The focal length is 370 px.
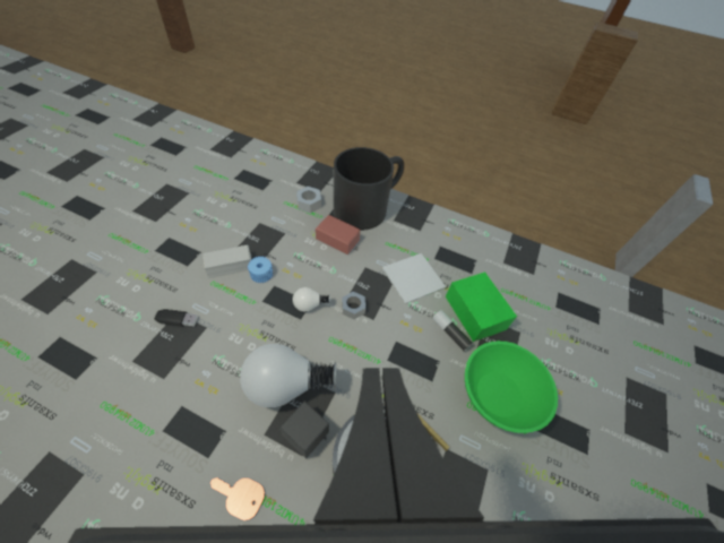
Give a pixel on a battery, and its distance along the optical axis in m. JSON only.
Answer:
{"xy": [453, 330], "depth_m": 0.410}

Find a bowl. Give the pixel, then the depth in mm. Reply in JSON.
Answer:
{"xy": [510, 387], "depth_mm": 386}

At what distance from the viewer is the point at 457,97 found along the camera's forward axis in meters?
2.359

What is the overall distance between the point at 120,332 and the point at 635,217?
2.133 metres

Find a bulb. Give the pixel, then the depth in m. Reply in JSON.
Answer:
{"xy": [281, 375], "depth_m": 0.326}

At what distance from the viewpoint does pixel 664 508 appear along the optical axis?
1.093 feet

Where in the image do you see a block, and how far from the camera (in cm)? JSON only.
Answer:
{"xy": [304, 429], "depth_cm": 32.2}

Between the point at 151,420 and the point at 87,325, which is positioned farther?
the point at 87,325

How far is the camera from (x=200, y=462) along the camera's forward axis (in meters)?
0.328

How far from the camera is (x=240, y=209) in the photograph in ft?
1.687

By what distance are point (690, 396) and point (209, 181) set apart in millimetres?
648

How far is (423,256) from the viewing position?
1.602ft

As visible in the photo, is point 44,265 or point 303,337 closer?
point 303,337

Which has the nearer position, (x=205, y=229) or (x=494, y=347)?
(x=494, y=347)

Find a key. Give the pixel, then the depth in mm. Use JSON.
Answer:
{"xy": [241, 497], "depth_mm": 312}

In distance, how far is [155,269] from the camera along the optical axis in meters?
0.445

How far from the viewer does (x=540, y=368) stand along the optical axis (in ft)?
1.225

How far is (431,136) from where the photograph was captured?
2.084m

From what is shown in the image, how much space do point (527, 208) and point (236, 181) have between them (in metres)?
1.581

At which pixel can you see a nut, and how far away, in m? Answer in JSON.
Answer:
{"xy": [354, 299], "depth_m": 0.432}

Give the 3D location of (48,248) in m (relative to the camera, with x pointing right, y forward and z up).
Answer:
(-0.381, 0.453, 0.028)

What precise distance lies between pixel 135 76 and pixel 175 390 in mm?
2558

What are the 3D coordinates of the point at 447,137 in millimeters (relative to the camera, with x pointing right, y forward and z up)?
(478, 2089, 751)
